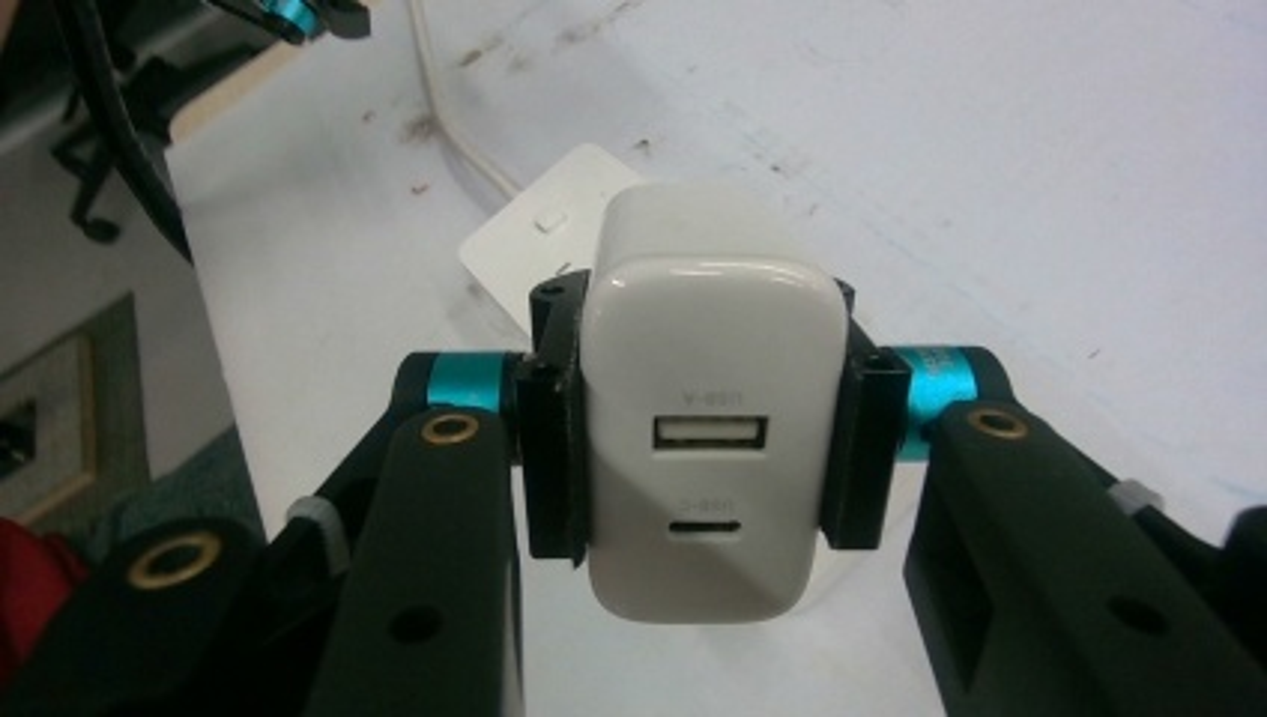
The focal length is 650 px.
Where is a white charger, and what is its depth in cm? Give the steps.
Location: (715, 321)
Endpoints: (587, 404), (832, 404)
Size in the image = 832 − 587 = 245 px
True size ≈ 3.3 cm
Depth = focal length × true size ÷ size in the image = 650 × 3.3 ÷ 245 = 8.8 cm
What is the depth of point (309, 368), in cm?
33.7
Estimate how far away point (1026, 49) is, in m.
0.300
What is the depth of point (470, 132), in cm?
39.2
